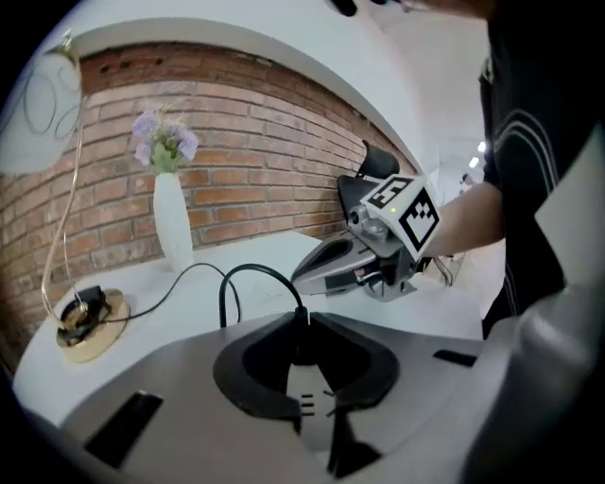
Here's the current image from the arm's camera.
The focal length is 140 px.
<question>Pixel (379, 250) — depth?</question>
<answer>5.5 inches</answer>
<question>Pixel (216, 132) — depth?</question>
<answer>13.1 inches</answer>
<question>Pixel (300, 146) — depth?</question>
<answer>20.6 inches</answer>
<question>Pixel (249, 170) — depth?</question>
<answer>17.1 inches</answer>
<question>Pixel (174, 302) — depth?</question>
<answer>7.1 inches</answer>
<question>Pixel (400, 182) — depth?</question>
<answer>5.5 inches</answer>
